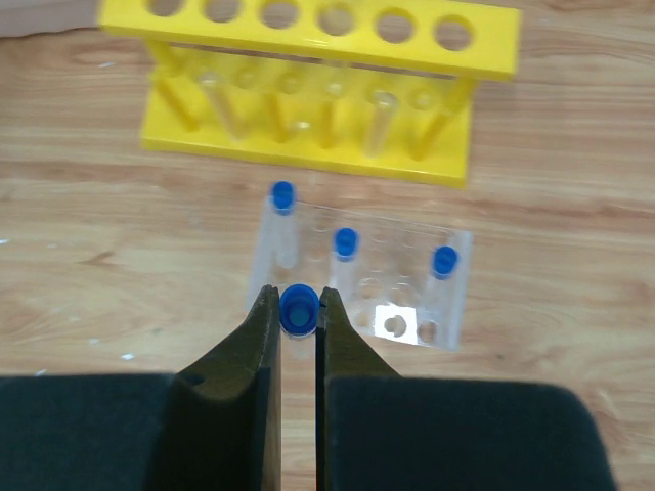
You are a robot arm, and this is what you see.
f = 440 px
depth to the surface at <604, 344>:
30.1 centimetres
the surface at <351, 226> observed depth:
31.1 centimetres
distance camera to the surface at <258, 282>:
30.3 centimetres
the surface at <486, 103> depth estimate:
32.7 centimetres
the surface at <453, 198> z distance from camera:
31.5 centimetres
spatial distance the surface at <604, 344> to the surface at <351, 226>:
19.0 centimetres
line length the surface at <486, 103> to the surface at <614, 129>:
9.6 centimetres
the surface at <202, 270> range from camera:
30.6 centimetres
